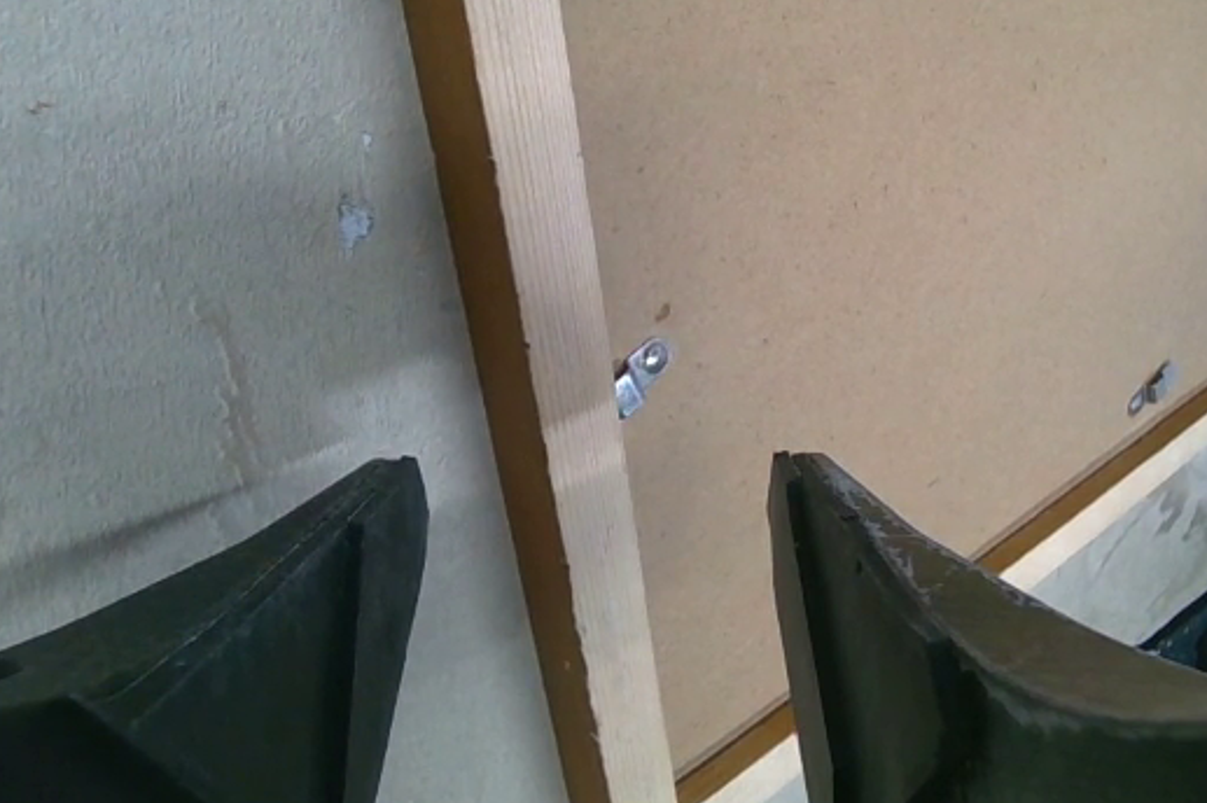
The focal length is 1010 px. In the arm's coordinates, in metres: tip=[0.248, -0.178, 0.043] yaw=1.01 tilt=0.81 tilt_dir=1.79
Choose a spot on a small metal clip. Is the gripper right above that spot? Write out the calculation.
Small metal clip: pixel (645, 372)
Where the gripper would land: (532, 432)
Offset right in the picture ≈ 0.026 m
Offset up in the picture ≈ 0.003 m
Picture right, in the arm's axes = (cos(yaw), sin(yaw)) = (cos(1.01), sin(1.01)) = (0.532, 0.847)
Picture up, in the arm's axes = (-sin(yaw), cos(yaw)) = (-0.847, 0.532)
Move = offset right · picture right + offset up · picture up = 0.026 · (0.532, 0.847) + 0.003 · (-0.847, 0.532) = (0.011, 0.024) m
Target = tip + move = (0.248, -0.178) + (0.011, 0.024) = (0.259, -0.154) m
Distance to move = √(0.011² + 0.024²) = 0.026 m
Lined up (within 0.02 m)? 0.026 ≥ 0.02, so no
